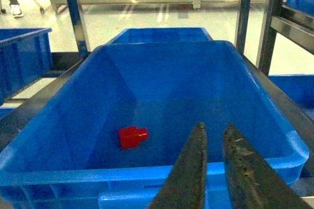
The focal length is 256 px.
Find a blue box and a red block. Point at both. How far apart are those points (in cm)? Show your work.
Blue box: pixel (54, 128), depth ≈ 35.9 cm
Red block: pixel (133, 137), depth ≈ 51.9 cm
Offset across the image ≈ 9.1 cm
Depth offset = 51.9 - 35.9 = 16.0 cm
Total distance = √(offset across the image² + depth offset²) = √(9.1² + 16.0²) = 18.4 cm
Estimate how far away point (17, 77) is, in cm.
85.1
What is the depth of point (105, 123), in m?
0.592
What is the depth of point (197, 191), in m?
0.068
